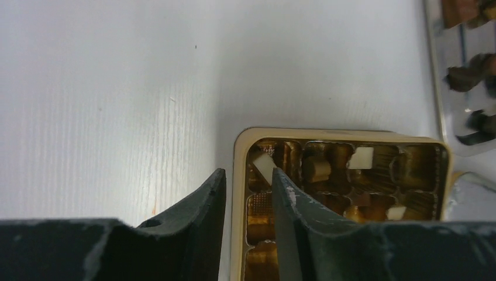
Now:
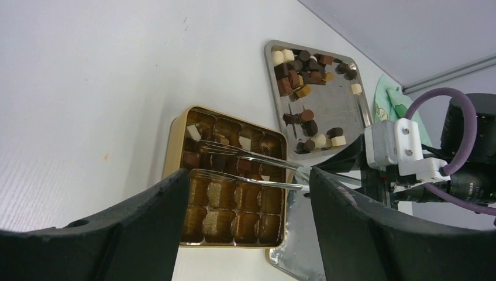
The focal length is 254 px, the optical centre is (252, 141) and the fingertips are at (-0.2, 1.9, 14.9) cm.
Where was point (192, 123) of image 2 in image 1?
[261, 153]
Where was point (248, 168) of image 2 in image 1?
[365, 204]
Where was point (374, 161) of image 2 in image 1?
out of view
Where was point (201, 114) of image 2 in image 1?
[274, 141]
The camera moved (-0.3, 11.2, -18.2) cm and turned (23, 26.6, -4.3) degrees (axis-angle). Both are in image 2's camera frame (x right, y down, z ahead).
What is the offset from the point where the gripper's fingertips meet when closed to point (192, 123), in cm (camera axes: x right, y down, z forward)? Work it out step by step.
In image 1: (261, 153)
Lens distortion: small
Corrected for the turn = (261, 153) rotated by (-23, -26.6, 4.3) degrees = (122, 269)
Parallax in y = 269 - 123 = 146 px
Pixels from centre = 269 - 141 = 128 px
Depth = (focal length × move down - pixels from centre × move ahead) / parallax = (254 × 11.2 - 128 × (-18.2)) / 146 = (2844.8 - (-2329.6)) / 146 = 5174.4 / 146 = 35.4 cm
Right of the camera = (x - centre x) × depth / focal length = (192 - 252) × 35.4 / 254 = -8.4 cm
Down from the camera = (y - centre y) × depth / focal length = (123 - 141) × 35.4 / 254 = -2.5 cm
From the fingertips = (right, down, depth) - fingertips = (-8.4, -2.5, 35.4) - (-0.2, 1.9, 14.9) = (-8.2, -4.4, 20.5) cm
If I closed now, would that point be between the fingertips? no
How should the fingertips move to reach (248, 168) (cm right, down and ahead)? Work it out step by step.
In image 1: (365, 204)
Lens distortion: small
Corrected for the turn = (365, 204) rotated by (-23, -26.6, 4.3) degrees = (239, 325)
Parallax in y = 325 - 168 = 157 px
Pixels from centre = 325 - 141 = 184 px
Depth = (focal length × move down - pixels from centre × move ahead) / parallax = (254 × 11.2 - 184 × (-18.2)) / 157 = (2844.8 - (-3348.8)) / 157 = 6193.6 / 157 = 39.4 cm
Right of the camera = (x - centre x) × depth / focal length = (248 - 252) × 39.4 / 254 = -0.6 cm
Down from the camera = (y - centre y) × depth / focal length = (168 - 141) × 39.4 / 254 = 4.2 cm
From the fingertips = (right, down, depth) - fingertips = (-0.6, 4.2, 39.4) - (-0.2, 1.9, 14.9) = (-0.4, 2.3, 24.5) cm
If I closed now, would that point be between the fingertips? no
